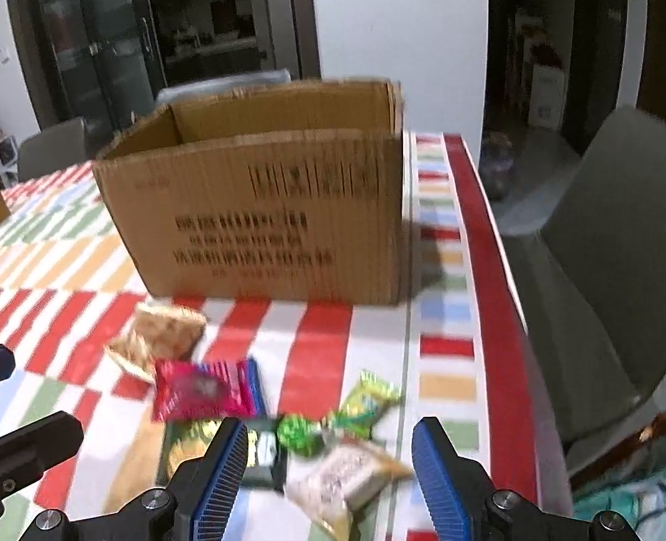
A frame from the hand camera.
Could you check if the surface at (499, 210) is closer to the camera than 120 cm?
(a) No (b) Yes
(a) No
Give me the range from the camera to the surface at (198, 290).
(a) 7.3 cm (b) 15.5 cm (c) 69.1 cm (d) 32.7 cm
(d) 32.7 cm
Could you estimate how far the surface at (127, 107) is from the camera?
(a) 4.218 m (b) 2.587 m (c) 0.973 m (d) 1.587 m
(d) 1.587 m
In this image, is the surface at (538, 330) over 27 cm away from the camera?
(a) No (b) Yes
(b) Yes
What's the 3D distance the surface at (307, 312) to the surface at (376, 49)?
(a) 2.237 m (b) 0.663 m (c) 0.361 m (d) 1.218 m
(d) 1.218 m
